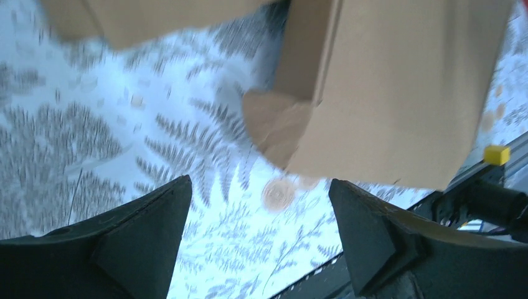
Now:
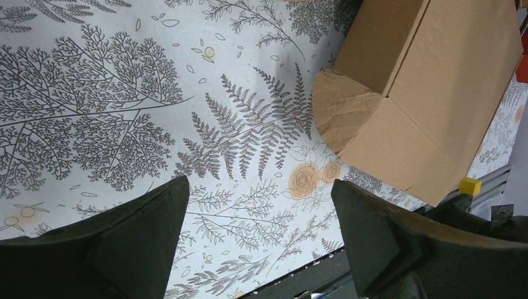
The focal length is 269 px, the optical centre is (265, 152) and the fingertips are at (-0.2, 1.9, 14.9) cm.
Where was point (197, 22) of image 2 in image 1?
[116, 76]
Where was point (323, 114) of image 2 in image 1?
[259, 135]
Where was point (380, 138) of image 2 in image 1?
[330, 144]
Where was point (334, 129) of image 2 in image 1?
[274, 146]
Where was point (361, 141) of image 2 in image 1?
[308, 152]
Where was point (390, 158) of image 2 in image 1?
[354, 159]
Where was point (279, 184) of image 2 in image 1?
[250, 204]
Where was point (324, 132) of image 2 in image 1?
[265, 151]
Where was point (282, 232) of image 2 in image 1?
[268, 249]
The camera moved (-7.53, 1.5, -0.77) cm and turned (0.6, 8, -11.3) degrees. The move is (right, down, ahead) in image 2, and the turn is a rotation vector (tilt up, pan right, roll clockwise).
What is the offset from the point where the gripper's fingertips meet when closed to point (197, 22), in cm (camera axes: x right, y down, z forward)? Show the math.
Same point in image 1: (116, 76)
Lens distortion: small
With the camera's turn undone = (116, 76) rotated by (-0.6, -8, 11.3) degrees = (83, 38)
Disparity in x = 83 - 197 = -114 px
Pixels from centre = 83 - 265 = -182 px
Depth = (focal length * move right - pixels from centre * move ahead) / disparity = (269 * (-7.53) - (-182) * (-0.77)) / (-114) = (-2025.57 - 140.14) / (-114) = -2165.71 / (-114) = 19.0 cm
Right of the camera = (x - centre x) * depth / focal length = (197 - 265) * 19.0 / 269 = -4.8 cm
Down from the camera = (y - centre y) * depth / focal length = (22 - 152) * 19.0 / 269 = -9.2 cm
Offset = (right, down, depth) - fingertips = (-4.8, -9.2, 19.0) - (-0.2, 1.9, 14.9) = (-4.6, -11.1, 4.1) cm
Between the fingers? no
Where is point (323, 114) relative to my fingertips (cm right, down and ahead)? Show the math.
Same point in image 1: (259, 135)
Lens distortion: small
With the camera's turn undone = (259, 135) rotated by (-0.6, -8, 11.3) degrees = (225, 133)
Disparity in x = 225 - 323 = -98 px
Pixels from centre = 225 - 265 = -40 px
Depth = (focal length * move right - pixels from centre * move ahead) / disparity = (269 * (-7.53) - (-40) * (-0.77)) / (-98) = (-2025.57 - 30.8) / (-98) = -2056.37 / (-98) = 21.0 cm
Right of the camera = (x - centre x) * depth / focal length = (323 - 265) * 21.0 / 269 = 4.5 cm
Down from the camera = (y - centre y) * depth / focal length = (114 - 152) * 21.0 / 269 = -3.0 cm
Offset = (right, down, depth) - fingertips = (4.5, -3.0, 21.0) - (-0.2, 1.9, 14.9) = (4.7, -4.9, 6.1) cm
Between the fingers? no
